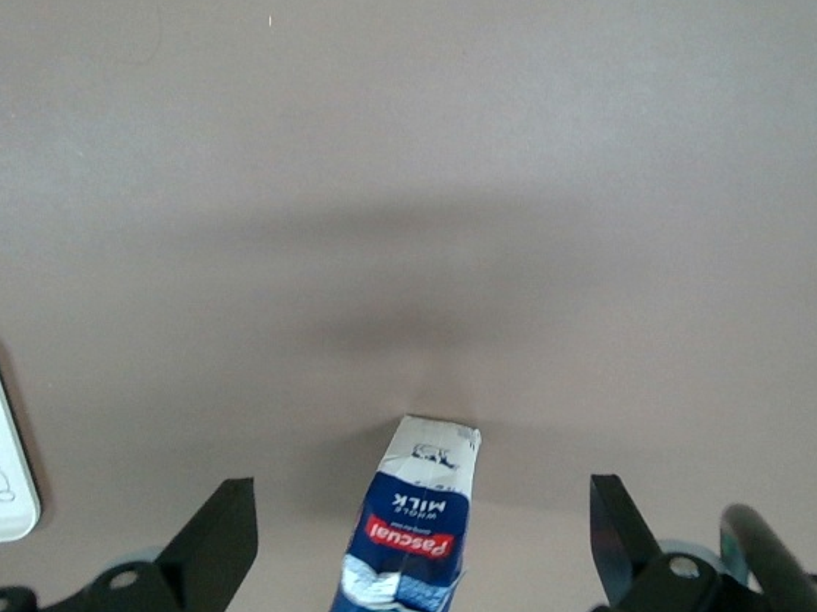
The milk carton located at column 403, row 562 on the left side of the tool?
[a] No
[b] Yes
Answer:
[b]
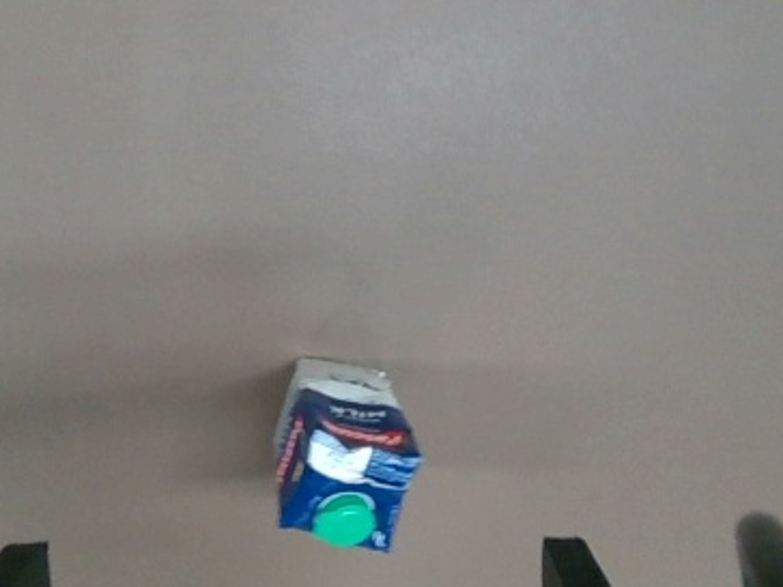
The milk carton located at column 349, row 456 on the left side of the tool?
[a] No
[b] Yes
Answer:
[a]
